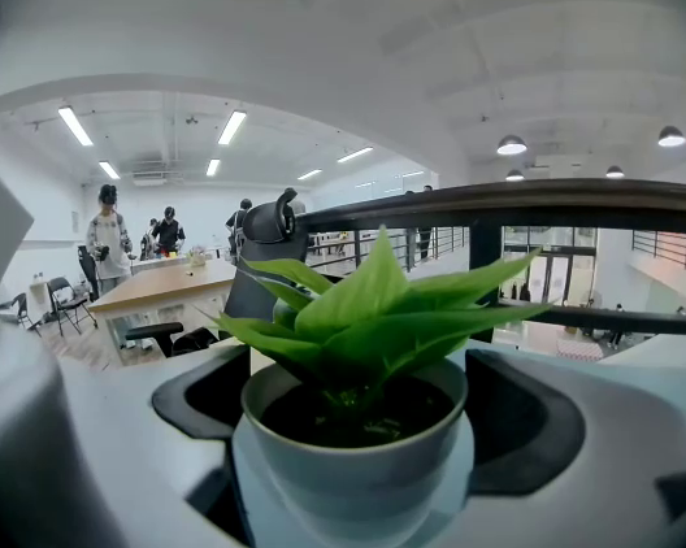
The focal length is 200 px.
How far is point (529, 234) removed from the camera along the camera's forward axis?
15.426 feet

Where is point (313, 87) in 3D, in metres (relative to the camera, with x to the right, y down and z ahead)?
(-0.328, -1.880, 1.486)

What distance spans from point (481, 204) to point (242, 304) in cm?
74.9

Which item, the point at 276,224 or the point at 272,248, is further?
the point at 272,248

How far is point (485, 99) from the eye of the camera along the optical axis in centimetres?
241.4

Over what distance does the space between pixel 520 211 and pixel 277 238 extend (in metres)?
0.613

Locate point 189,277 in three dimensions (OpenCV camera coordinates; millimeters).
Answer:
(-909, 34, 1004)

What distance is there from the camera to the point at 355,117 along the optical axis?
6.370 ft

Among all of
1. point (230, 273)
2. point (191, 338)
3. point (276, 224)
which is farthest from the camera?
point (230, 273)

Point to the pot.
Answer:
(355, 481)

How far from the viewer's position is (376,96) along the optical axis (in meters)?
2.029

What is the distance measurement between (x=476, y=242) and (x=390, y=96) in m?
3.207

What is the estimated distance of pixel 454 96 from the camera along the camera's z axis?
8.467ft

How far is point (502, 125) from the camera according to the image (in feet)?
9.869

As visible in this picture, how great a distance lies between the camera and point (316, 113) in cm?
163.7

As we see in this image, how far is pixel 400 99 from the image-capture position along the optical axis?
233.9 cm

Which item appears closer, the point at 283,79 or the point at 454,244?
the point at 283,79

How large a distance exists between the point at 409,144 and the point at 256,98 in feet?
8.277
